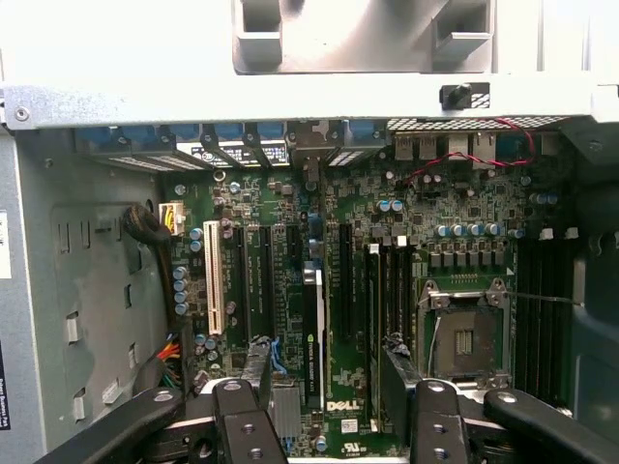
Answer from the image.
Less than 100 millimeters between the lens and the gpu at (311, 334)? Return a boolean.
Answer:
False
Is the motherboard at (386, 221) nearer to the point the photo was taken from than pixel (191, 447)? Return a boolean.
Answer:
False
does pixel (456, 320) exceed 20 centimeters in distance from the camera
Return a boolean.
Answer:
True
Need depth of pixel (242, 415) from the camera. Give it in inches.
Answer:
3.5 inches.
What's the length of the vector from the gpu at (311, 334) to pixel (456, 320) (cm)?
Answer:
13.8 centimeters.
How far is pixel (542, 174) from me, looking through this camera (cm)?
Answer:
30.0 centimeters.
